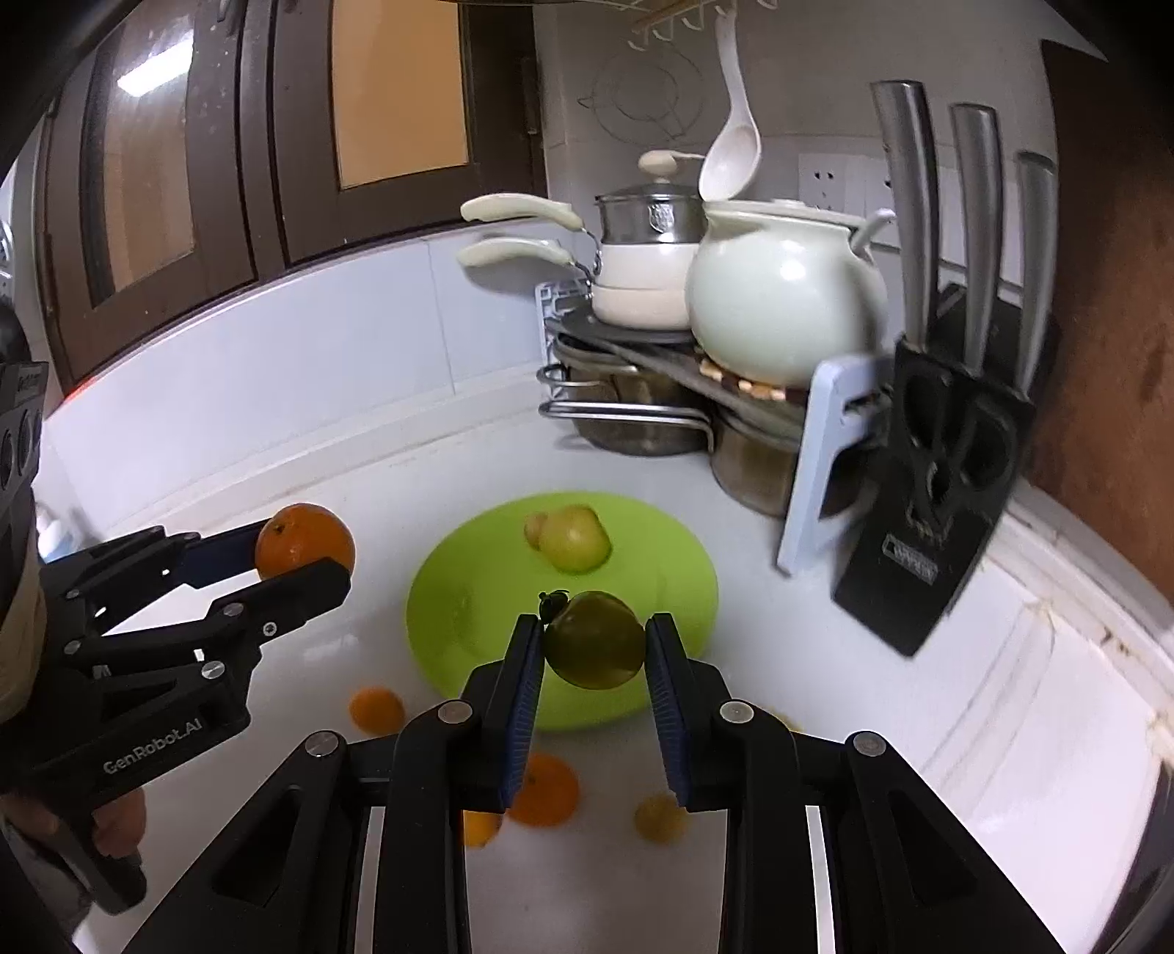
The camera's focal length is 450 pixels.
Input: Would someone be mistaken to describe the yellow fruit at (572, 538) as bigger than the olive-green fruit at (593, 643)? Return JSON.
Output: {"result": "no"}
Input: Which fits the blank to make this true, farther from or closer to: 'the olive-green fruit at (593, 643) is ___ the camera than the yellow fruit at (572, 538)'? Return JSON.
Output: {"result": "closer to"}
Input: If the yellow fruit at (572, 538) were laid flat and centered on top of the olive-green fruit at (593, 643), would it overhang the edges? Return JSON.
Output: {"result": "yes"}
